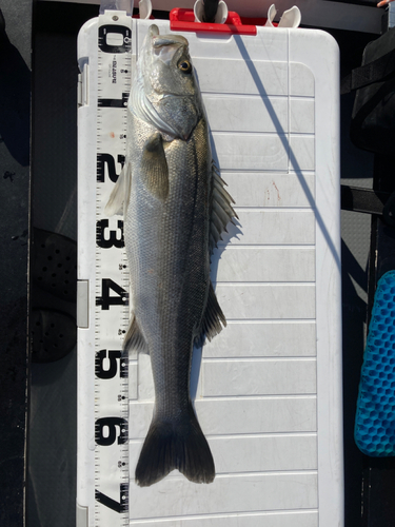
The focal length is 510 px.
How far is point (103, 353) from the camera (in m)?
0.817
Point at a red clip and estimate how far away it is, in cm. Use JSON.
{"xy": [191, 25], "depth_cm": 82.7}
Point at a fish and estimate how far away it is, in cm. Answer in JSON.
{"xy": [169, 246], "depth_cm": 74.4}
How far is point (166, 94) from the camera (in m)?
0.745
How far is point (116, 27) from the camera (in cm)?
81.4
